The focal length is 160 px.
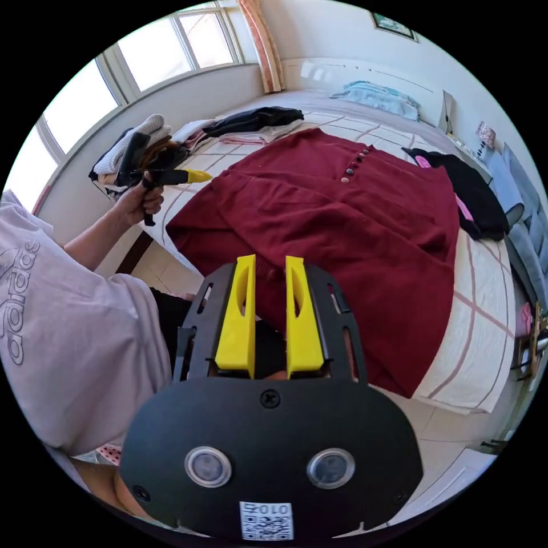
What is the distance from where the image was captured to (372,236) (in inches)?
8.57

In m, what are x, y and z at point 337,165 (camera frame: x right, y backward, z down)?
(0.148, -0.298, -0.264)

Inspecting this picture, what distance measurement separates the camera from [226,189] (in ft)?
1.027

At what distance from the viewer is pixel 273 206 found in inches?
10.82

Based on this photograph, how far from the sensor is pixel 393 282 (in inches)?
7.48

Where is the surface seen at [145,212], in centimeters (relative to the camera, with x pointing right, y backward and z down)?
(-26.8, -25.2, -14.1)

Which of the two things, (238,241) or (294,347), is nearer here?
(294,347)

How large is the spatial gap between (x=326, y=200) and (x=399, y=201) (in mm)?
160

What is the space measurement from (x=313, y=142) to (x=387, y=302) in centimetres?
46.9

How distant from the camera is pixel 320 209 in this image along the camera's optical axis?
24.1 cm

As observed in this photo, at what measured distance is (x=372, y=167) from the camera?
0.939ft

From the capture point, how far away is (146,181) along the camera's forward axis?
199mm

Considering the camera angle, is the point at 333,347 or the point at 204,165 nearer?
the point at 333,347

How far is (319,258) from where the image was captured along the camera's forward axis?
22.5 centimetres

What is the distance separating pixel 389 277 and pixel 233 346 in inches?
8.92

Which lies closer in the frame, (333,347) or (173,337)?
(333,347)

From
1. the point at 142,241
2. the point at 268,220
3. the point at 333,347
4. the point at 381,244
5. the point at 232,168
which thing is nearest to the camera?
the point at 333,347

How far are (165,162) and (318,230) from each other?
2.214 ft

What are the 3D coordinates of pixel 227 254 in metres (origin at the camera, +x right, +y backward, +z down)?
(-0.083, -0.279, -0.044)

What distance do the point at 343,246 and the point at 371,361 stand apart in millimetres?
173

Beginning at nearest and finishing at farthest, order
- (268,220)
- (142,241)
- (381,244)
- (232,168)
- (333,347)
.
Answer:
(333,347)
(381,244)
(268,220)
(232,168)
(142,241)

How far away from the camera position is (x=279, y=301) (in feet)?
0.811

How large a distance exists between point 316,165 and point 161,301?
476 mm
